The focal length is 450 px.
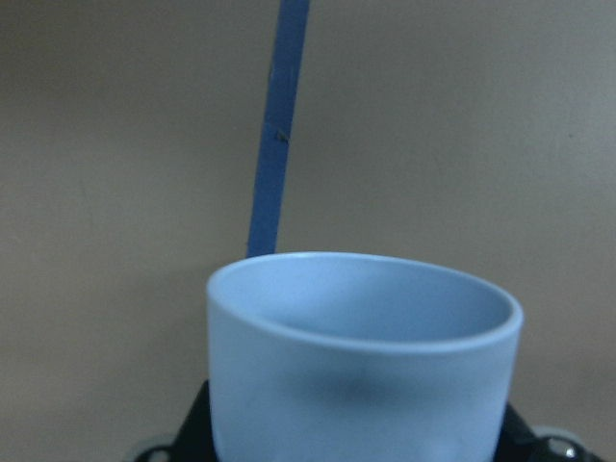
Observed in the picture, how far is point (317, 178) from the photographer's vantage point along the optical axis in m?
0.16

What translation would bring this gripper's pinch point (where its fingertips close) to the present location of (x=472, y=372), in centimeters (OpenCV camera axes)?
(3.3, -1.9, -3.6)

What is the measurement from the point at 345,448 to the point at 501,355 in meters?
0.09

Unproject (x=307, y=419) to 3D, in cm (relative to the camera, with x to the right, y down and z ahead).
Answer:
(0.0, 4.1, 9.7)

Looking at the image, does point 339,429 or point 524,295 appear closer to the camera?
point 339,429

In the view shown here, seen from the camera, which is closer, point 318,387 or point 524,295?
point 318,387

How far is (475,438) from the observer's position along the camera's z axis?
0.381 feet

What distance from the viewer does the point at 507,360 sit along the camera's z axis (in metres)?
0.17

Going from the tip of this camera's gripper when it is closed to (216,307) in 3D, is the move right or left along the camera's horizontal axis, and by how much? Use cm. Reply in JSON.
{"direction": "left", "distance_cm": 4.3}

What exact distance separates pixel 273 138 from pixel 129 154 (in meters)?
0.05

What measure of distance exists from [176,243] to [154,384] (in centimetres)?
5.3

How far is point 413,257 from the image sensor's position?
17.0 cm

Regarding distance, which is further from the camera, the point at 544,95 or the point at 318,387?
the point at 544,95

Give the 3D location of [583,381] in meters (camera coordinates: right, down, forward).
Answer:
(0.111, 0.060, 0.180)

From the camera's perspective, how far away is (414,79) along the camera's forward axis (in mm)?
165

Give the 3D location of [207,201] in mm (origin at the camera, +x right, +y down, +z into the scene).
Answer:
(-37, -11, 161)

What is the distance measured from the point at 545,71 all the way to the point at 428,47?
0.05 metres

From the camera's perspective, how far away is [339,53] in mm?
162

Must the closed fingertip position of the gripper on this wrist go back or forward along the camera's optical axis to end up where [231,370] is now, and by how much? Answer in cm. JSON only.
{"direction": "back", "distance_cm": 4.3}

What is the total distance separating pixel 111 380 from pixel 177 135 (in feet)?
0.30

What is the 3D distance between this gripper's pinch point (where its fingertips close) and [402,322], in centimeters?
3.3

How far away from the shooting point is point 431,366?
0.11m

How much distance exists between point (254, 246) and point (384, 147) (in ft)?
0.20

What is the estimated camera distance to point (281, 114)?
162mm

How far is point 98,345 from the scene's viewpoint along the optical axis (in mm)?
161
